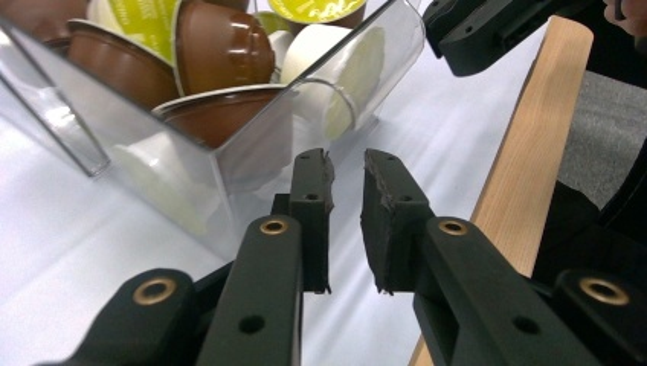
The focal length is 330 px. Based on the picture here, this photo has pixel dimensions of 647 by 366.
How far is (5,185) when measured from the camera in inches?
7.34

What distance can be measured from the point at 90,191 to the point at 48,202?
2.1cm

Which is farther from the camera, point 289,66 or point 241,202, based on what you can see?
point 289,66

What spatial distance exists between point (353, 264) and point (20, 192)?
0.619 ft

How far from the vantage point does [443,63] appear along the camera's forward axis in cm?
27.6

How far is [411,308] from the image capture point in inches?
6.25

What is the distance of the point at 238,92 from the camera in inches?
4.83

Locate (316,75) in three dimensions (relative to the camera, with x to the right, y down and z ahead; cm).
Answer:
(-0.2, -3.3, 10.1)

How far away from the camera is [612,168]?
3.504 feet

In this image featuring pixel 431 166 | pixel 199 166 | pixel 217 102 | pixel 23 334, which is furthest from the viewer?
pixel 431 166

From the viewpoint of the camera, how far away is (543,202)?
210mm

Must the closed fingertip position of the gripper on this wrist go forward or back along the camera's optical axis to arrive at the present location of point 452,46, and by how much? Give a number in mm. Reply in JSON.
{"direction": "forward", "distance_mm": 25}

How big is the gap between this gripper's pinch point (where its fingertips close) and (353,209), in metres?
0.079

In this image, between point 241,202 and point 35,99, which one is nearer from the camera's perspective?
point 241,202

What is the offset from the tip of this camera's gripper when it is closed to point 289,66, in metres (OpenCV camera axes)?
(-0.025, -0.052, 0.029)

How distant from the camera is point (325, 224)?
0.071 meters

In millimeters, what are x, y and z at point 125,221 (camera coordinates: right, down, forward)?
(-106, 21, 177)

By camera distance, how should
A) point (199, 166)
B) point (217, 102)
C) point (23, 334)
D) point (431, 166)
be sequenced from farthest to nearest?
point (431, 166), point (23, 334), point (217, 102), point (199, 166)

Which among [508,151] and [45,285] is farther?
[508,151]

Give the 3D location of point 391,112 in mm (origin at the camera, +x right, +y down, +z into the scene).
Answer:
(49, -51, 238)

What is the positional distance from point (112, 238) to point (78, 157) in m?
0.053

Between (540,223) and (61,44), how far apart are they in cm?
26.7

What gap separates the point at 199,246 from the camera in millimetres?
171

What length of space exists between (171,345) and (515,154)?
24.4cm

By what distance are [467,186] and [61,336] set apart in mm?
221

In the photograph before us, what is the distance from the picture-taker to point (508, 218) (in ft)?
0.646

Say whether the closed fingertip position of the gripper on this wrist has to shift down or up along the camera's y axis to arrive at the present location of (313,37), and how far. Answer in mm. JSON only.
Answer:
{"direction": "up", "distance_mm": 65}
